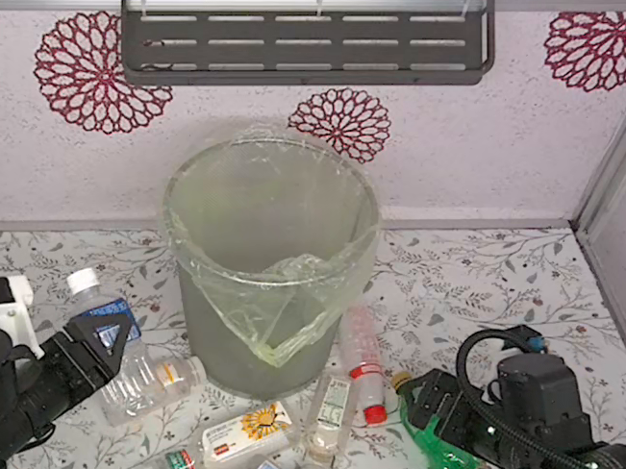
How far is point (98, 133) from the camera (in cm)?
113.9
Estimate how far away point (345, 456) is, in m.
0.963
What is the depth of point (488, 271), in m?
1.176
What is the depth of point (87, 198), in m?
1.226
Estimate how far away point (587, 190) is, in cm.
123.0
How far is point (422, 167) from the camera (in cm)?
120.3
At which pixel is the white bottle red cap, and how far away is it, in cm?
(360, 338), 102.0 cm
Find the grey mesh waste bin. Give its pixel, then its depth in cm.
(272, 254), 80.9 cm
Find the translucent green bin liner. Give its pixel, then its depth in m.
(256, 218), 0.972 m
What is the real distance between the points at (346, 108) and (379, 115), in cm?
5.5
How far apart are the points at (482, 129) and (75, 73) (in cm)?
64.2
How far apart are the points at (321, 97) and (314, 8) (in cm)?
17.5
